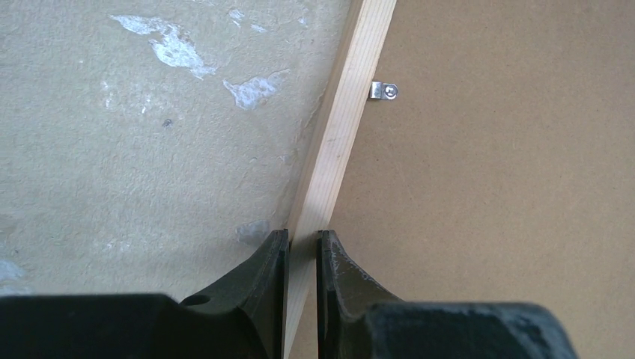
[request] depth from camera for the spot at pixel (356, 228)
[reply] 6.8 inches
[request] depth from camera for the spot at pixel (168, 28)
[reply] 5.3 inches
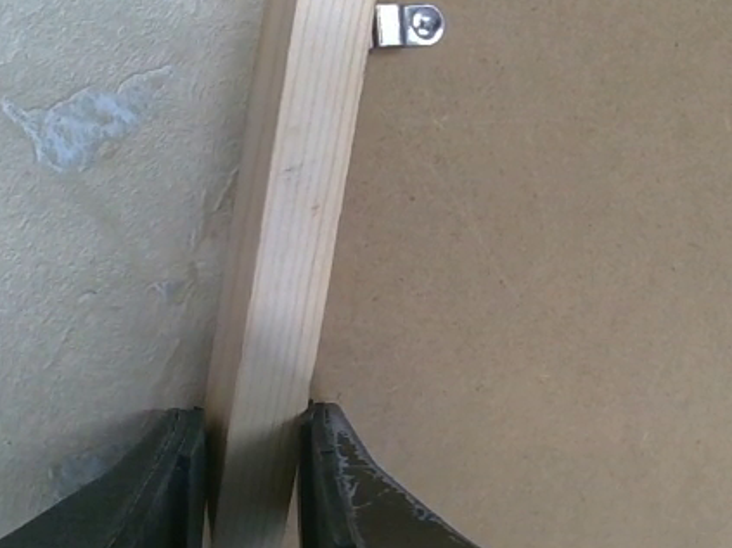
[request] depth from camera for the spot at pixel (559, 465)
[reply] 7.2 inches
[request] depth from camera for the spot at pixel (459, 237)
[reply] 6.4 inches
